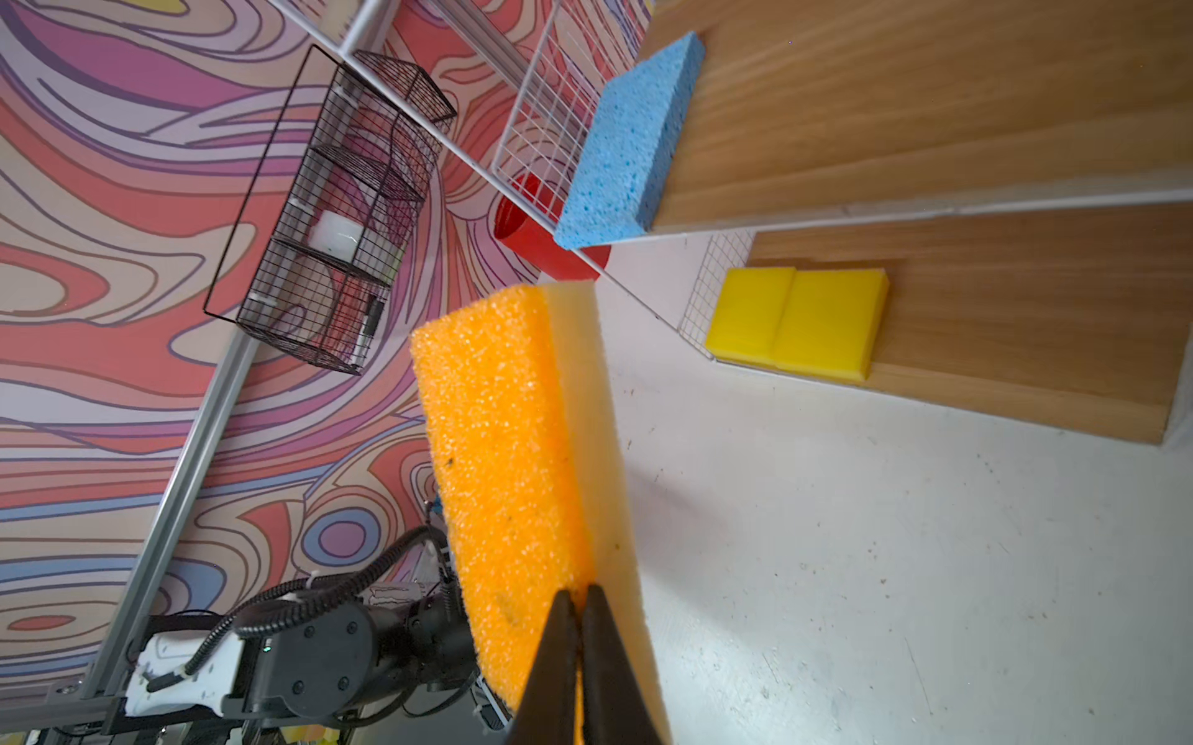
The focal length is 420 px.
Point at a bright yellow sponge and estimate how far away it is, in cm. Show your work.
Location: (826, 334)
Endpoints: (816, 375), (841, 270)
Apparent span = √((841 - 816)² + (375 - 270)²) = 108 px
Real span ≈ 9.0 cm
Distance from the camera = focal length · real span / apparent span = 420 · 9.0 / 108 = 35.0 cm
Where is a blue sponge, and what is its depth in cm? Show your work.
Location: (615, 195)
Endpoints: (598, 245), (663, 49)
Apparent span = √((663 - 598)² + (245 - 49)²) = 206 px
Real span ≈ 12.2 cm
Distance from the camera = focal length · real span / apparent span = 420 · 12.2 / 206 = 24.9 cm
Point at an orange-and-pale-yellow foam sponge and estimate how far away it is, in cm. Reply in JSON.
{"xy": [511, 374], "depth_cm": 9.1}
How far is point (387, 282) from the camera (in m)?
0.547
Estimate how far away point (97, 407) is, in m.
0.500
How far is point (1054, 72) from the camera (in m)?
0.130
